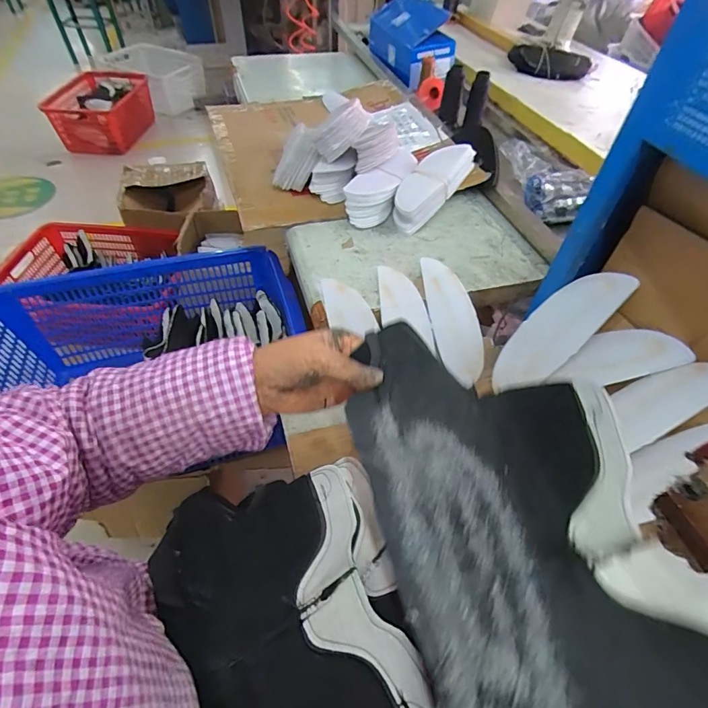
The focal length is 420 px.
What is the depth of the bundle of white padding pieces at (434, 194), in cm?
78.2
